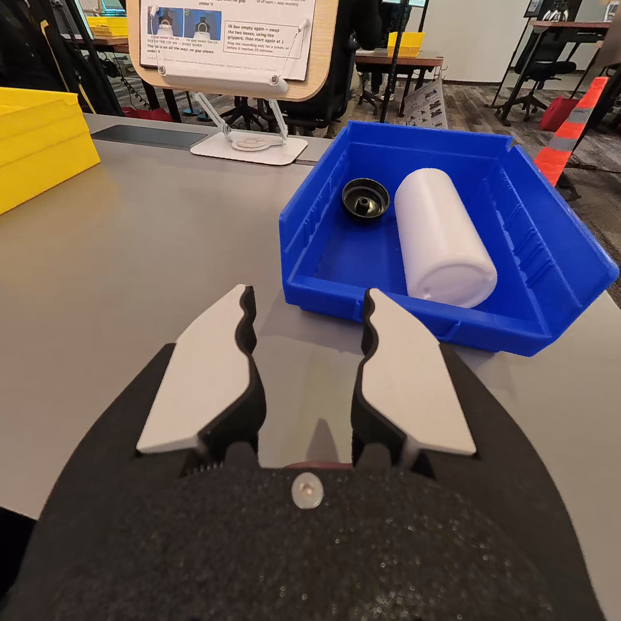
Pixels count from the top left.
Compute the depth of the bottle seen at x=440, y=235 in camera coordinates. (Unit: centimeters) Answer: That's 23.4 cm.
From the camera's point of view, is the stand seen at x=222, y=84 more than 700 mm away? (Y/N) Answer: N
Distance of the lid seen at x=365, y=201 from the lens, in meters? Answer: Close to 0.368 m.
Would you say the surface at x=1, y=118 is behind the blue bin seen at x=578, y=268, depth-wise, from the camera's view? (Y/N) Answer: Y
